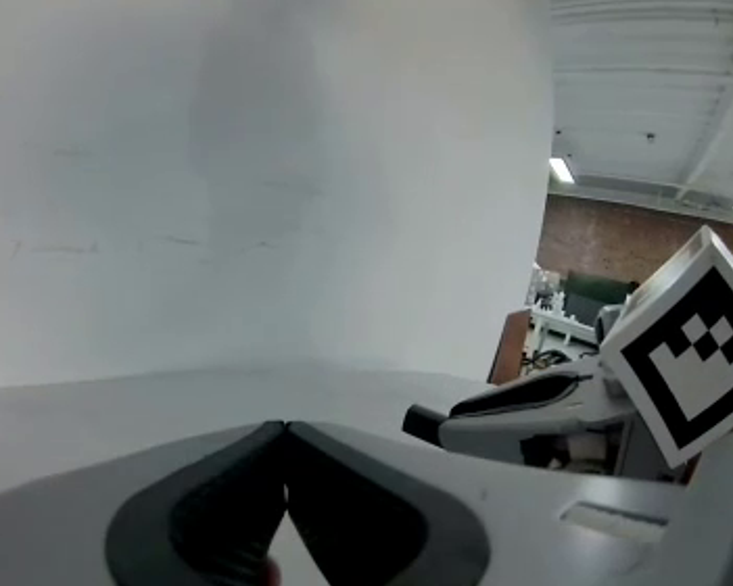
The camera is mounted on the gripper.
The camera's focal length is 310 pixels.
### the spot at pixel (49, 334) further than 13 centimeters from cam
Yes

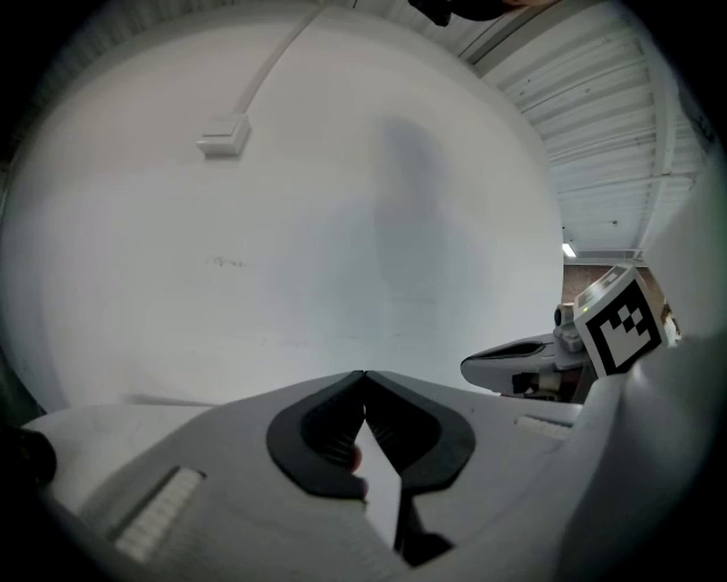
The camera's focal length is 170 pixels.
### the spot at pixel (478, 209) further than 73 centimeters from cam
No

